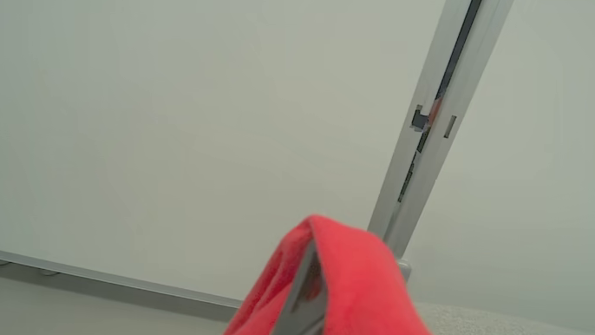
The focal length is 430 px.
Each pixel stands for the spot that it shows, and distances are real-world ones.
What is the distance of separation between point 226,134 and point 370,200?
0.25 metres

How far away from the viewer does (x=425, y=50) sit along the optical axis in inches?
23.60

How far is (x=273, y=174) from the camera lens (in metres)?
0.68

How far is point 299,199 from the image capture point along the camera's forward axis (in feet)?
2.26

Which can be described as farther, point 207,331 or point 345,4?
point 207,331

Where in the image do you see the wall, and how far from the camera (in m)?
(73, 75), 0.639 m

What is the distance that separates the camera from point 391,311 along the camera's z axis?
8.2 cm

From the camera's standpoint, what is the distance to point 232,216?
70.8 centimetres

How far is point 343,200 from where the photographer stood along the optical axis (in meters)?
0.69

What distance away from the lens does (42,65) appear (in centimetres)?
63.6

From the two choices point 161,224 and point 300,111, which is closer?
point 300,111

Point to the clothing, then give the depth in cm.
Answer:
(368,318), 8.2 cm

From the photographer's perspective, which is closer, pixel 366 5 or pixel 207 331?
pixel 366 5

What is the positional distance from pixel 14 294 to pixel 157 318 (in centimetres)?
25.8

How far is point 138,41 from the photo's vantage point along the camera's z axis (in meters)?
0.62

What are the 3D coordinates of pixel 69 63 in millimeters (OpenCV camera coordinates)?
(-319, -144, 634)

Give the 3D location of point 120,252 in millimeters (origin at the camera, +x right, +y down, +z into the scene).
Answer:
(-305, 149, 747)

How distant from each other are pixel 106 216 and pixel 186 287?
0.602ft

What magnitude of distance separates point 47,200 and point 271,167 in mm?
376
